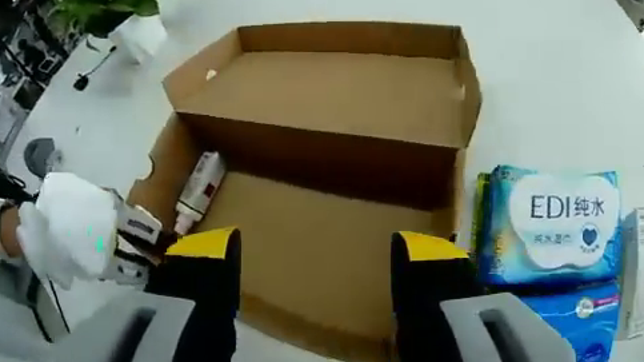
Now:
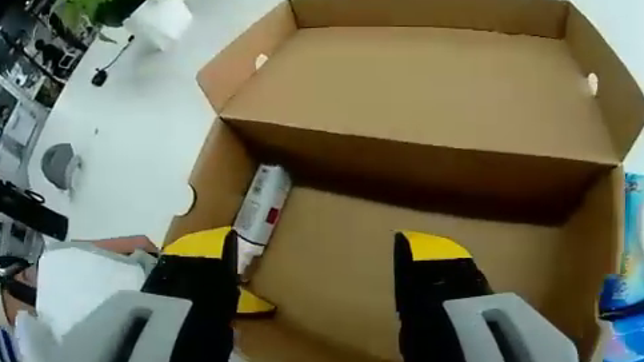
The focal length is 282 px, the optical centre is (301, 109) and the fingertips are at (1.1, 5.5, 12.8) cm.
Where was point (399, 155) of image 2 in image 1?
[306, 147]
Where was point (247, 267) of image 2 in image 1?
[186, 228]
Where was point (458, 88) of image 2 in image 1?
[360, 98]
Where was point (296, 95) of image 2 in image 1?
[235, 101]
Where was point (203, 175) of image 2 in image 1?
[160, 153]
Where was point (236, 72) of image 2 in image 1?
[192, 81]
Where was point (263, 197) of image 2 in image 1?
[203, 175]
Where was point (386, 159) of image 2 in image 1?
[298, 151]
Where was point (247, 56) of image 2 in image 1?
[201, 70]
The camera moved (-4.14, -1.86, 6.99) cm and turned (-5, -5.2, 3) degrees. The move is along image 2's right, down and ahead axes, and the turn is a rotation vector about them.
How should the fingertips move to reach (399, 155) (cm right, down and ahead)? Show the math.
Match in image 1: (306, 147)
Lens distortion: too large to triangulate
Depth by eye ~ 18.4 cm
Right of the camera ~ 6.7 cm
Down from the camera ~ 3.2 cm
From the fingertips = (right, down, depth) - fingertips = (6.7, 3.2, 18.4) - (1.1, 5.5, 12.8) = (5.6, -2.3, 5.6) cm
Between the fingers? no
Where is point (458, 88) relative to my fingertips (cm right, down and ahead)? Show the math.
Match in image 1: (360, 98)
Lens distortion: too large to triangulate
Depth by eye ~ 18.2 cm
Right of the camera ~ 11.4 cm
Down from the camera ~ -1.5 cm
From the fingertips = (right, down, depth) - fingertips = (11.4, -1.5, 18.2) - (1.1, 5.5, 12.8) = (10.3, -7.0, 5.4) cm
Between the fingers? no
